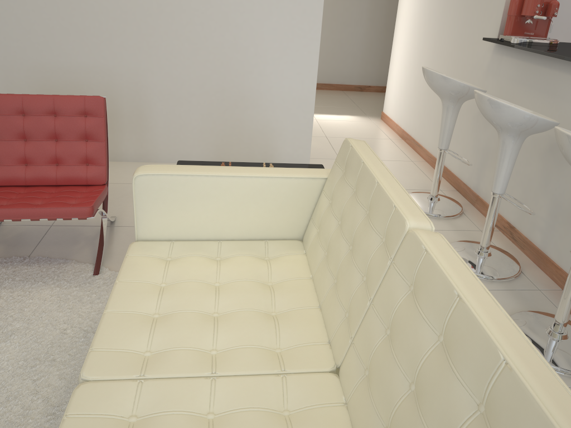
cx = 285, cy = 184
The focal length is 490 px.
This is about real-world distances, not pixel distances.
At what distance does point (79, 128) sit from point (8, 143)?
15.1 inches

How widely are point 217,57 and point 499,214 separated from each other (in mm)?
2401

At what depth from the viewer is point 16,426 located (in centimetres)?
170

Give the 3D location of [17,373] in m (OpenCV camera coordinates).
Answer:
(-1.04, 0.73, 1.92)

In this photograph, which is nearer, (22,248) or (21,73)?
(22,248)

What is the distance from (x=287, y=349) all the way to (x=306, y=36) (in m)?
2.92

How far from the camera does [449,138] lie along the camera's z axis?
3.47 m

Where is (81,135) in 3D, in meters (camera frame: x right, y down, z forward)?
(-1.16, -0.28, 2.79)

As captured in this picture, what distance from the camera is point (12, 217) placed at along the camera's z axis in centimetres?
236

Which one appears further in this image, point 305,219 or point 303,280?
point 305,219

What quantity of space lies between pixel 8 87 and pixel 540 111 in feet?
12.5

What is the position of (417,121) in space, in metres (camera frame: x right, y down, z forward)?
(1.32, -0.63, 4.94)

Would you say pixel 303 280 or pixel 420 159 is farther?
pixel 420 159

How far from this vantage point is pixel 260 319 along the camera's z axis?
5.35ft

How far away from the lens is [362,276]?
1.47 m

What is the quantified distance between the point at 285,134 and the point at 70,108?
1.87m

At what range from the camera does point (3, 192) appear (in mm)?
2639

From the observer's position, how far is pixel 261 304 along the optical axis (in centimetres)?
171

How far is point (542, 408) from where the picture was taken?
0.72 metres

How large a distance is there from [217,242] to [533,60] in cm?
231

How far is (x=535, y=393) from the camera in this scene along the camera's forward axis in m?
0.75

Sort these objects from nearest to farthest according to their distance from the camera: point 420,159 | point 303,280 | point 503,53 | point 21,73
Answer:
point 303,280
point 503,53
point 21,73
point 420,159

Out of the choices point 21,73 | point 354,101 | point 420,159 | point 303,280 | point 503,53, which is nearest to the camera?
point 303,280
